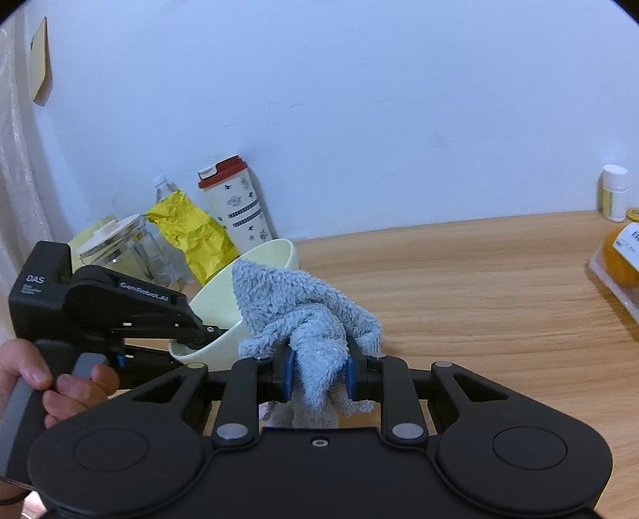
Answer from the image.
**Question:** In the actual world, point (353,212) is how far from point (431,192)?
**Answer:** 13.0 centimeters.

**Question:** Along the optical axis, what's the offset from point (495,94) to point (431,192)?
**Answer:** 12.1 centimeters.

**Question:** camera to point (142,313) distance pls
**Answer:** 16.1 centimeters.

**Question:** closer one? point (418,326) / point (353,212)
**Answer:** Point (418,326).

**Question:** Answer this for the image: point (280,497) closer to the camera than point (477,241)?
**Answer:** Yes.

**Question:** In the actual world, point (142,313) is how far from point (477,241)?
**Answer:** 36.3 centimeters.

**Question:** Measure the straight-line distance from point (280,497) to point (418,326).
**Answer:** 24.3 centimeters.

